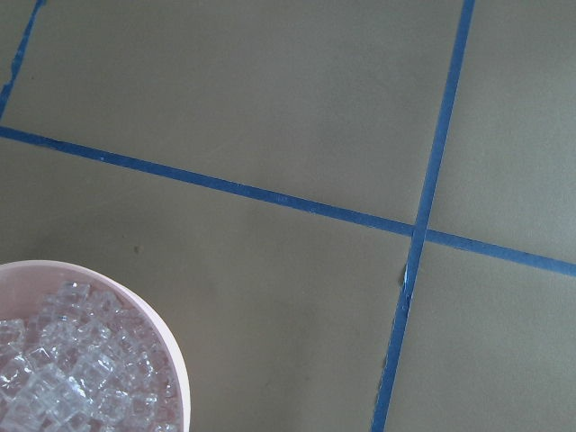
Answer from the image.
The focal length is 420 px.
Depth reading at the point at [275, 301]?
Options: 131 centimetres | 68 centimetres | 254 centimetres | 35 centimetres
35 centimetres
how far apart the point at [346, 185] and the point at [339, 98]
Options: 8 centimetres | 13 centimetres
8 centimetres
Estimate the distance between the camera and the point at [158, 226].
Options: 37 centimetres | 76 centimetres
37 centimetres
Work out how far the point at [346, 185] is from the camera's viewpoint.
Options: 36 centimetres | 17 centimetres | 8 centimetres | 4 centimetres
36 centimetres
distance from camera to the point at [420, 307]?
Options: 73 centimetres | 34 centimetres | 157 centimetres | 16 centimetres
34 centimetres
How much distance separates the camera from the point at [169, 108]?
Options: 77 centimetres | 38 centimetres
38 centimetres
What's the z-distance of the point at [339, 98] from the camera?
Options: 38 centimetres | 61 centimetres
38 centimetres
